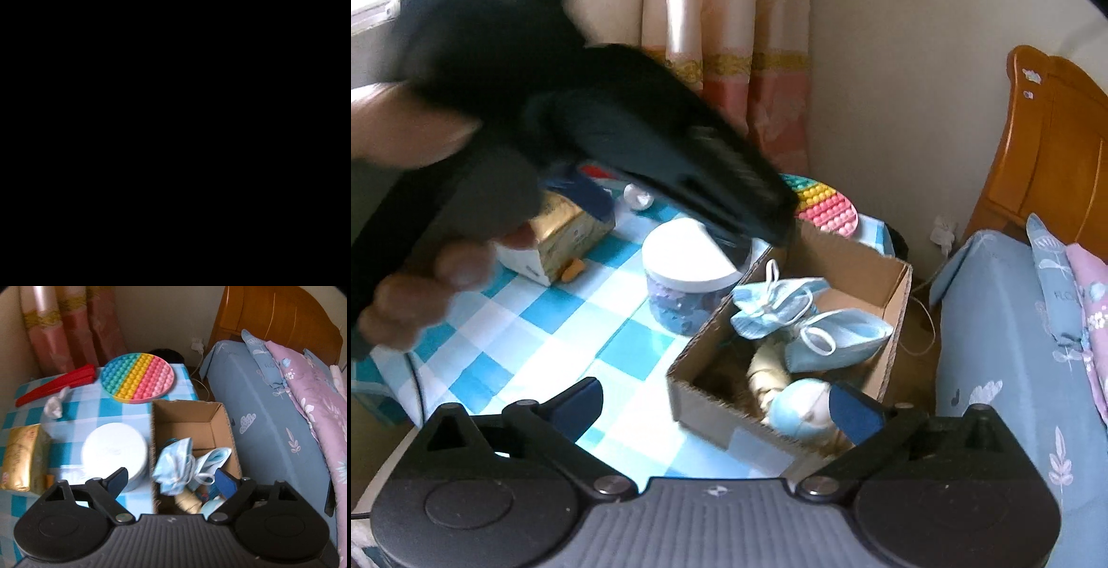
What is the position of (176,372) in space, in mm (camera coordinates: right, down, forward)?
(11, -171, 444)

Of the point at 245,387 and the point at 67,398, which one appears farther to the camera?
the point at 245,387

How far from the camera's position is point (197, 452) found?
1.021ft

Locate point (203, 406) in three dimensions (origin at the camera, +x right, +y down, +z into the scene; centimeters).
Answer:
(6.1, -4.8, 30.3)

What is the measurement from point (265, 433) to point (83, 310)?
0.829 m

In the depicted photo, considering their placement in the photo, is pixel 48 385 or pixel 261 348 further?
pixel 261 348

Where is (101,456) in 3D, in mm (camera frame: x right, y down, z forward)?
(-101, 36, 215)

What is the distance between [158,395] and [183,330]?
88.0 centimetres

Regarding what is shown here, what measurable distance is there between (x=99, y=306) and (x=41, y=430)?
0.627 meters

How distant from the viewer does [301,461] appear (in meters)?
0.472

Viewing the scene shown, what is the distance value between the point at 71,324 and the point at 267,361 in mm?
927

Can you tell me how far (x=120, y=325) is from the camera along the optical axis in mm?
861

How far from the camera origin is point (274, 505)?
6.2 centimetres

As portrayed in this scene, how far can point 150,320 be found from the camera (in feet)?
2.876

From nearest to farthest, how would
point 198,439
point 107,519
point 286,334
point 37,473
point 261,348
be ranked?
point 107,519 → point 37,473 → point 198,439 → point 261,348 → point 286,334

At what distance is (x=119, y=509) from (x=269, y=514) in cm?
6.9

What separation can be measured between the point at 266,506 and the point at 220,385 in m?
0.916

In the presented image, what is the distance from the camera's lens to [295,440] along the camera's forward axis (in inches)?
20.46

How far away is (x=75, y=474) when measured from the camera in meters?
0.259

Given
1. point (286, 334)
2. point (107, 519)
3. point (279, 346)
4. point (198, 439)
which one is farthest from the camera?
point (286, 334)

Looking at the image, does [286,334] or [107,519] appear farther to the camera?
[286,334]

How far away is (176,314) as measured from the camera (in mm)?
858

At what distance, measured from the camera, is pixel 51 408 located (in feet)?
0.945
